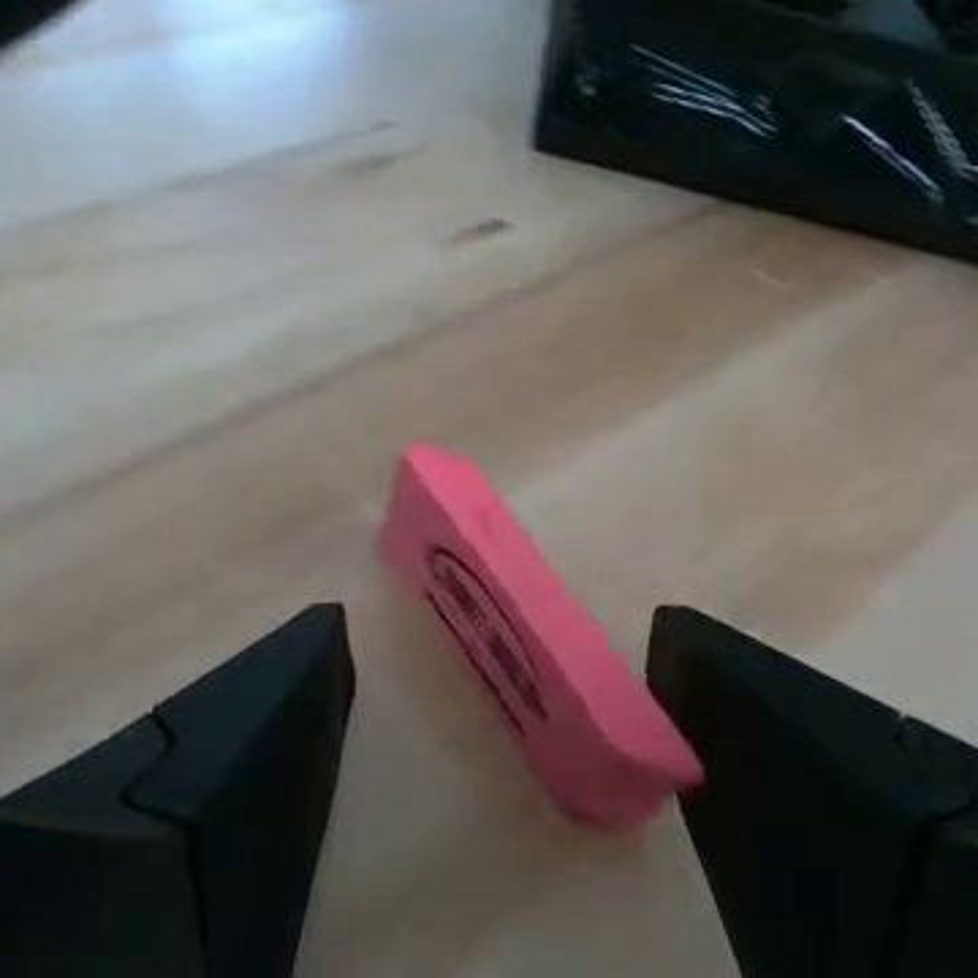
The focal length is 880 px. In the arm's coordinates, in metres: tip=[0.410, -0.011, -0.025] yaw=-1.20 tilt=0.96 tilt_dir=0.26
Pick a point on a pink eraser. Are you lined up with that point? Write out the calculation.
Pink eraser: pixel (528, 639)
Where the gripper would land if lowered straight down: (500, 651)
Error right in the image ≈ 0.000 m
Error up in the image ≈ -0.006 m
Image right, in the arm's axes = (cos(yaw), sin(yaw)) = (cos(-1.20), sin(-1.20)) = (0.362, -0.932)
Image up, in the arm's axes = (-sin(yaw), cos(yaw)) = (0.932, 0.362)
Move = error right × image right + error up × image up = 0.000 × (0.362, -0.932) + (-0.006) × (0.932, 0.362) = (-0.006, -0.002) m
Goal = tip + move = (0.410, -0.011) + (-0.006, -0.002) = (0.404, -0.013) m
Length of the move = √((-0.006)² + (-0.002)²) = 0.006 m
Lined up (within 0.02 m)? 0.006 < 0.02, so yes
